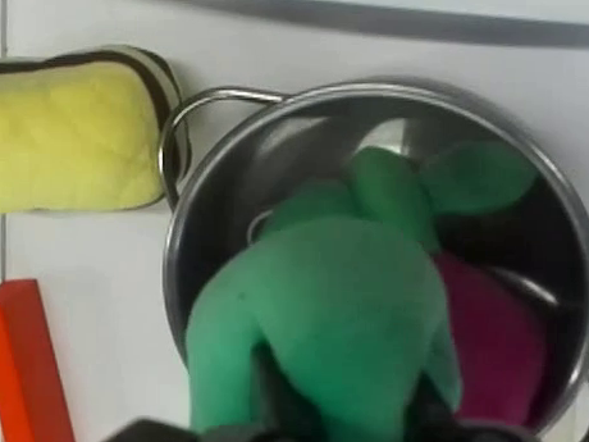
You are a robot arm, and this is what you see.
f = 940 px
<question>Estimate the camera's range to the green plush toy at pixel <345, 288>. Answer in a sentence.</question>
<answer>The green plush toy at pixel <345, 288> is at a depth of 161mm.</answer>
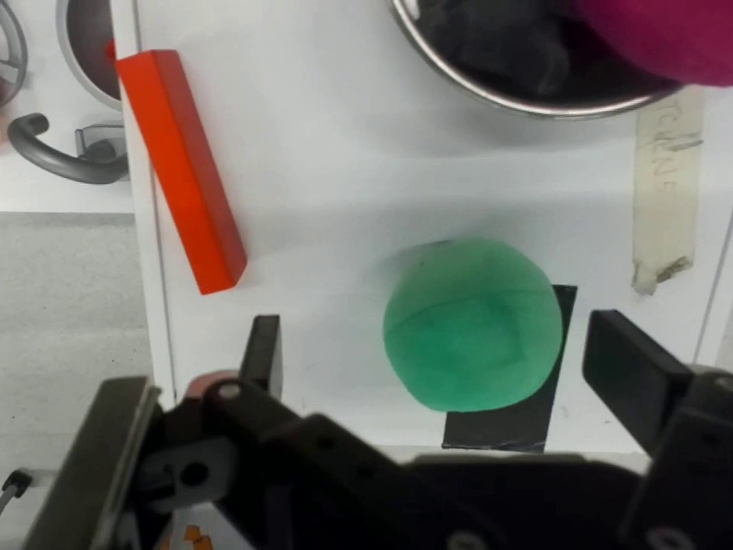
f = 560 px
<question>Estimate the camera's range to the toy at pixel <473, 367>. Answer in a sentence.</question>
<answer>The toy at pixel <473, 367> is at a depth of 195mm.</answer>
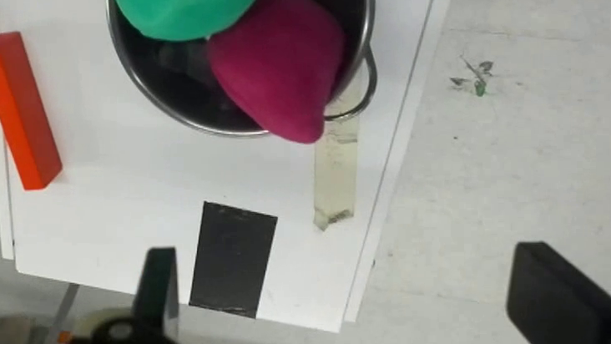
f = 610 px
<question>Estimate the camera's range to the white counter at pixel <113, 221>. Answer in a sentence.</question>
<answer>The white counter at pixel <113, 221> is at a depth of 395mm.</answer>
